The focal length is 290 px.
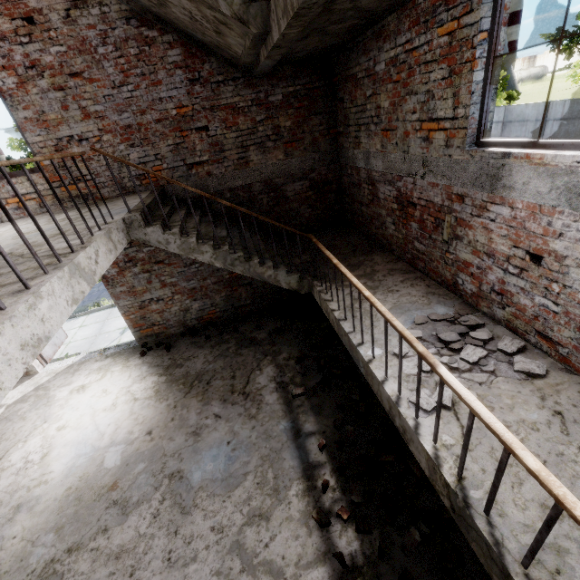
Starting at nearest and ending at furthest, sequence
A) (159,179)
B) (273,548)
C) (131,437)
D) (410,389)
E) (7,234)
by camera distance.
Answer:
1. (410,389)
2. (273,548)
3. (7,234)
4. (131,437)
5. (159,179)

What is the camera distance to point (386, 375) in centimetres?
295

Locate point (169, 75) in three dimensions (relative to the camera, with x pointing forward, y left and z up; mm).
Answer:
(5141, 2145, 3799)

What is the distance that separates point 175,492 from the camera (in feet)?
13.5

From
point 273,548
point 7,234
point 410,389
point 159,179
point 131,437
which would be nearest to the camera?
point 410,389

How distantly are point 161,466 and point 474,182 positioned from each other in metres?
5.72

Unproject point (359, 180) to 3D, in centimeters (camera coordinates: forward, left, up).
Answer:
(579, -138, 218)

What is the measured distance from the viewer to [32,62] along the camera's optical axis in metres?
4.68

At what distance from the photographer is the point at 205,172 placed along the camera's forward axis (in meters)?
5.98

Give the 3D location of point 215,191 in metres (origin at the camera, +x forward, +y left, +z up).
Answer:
(6.19, 1.60, 2.10)

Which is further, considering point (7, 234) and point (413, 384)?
point (7, 234)

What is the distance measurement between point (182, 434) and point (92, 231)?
11.5 ft

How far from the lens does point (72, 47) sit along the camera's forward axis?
15.4ft

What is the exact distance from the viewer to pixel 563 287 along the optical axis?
251 centimetres

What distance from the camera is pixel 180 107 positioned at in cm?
539

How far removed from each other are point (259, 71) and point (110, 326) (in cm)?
1009

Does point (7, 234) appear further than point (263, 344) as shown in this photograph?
No

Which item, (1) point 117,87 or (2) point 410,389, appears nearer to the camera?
(2) point 410,389

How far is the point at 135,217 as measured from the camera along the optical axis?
387cm

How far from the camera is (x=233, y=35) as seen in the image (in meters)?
3.94

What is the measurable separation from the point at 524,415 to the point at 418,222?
277cm

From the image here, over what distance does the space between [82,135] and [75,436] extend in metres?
5.47

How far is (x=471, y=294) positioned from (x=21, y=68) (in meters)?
7.61
